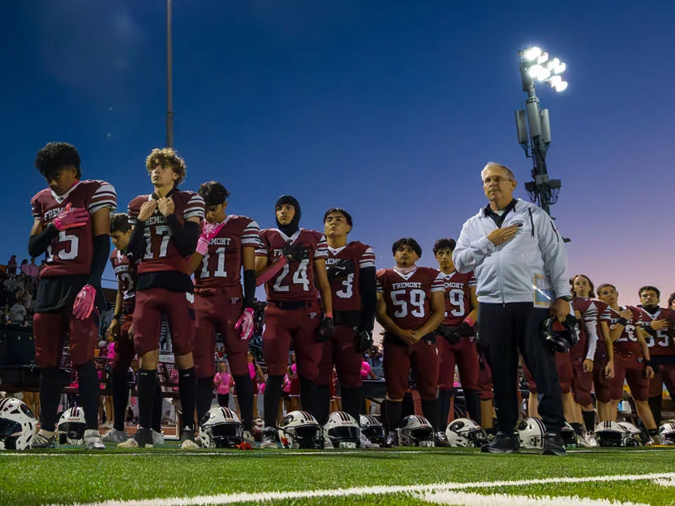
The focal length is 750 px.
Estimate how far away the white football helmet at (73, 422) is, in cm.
648.0
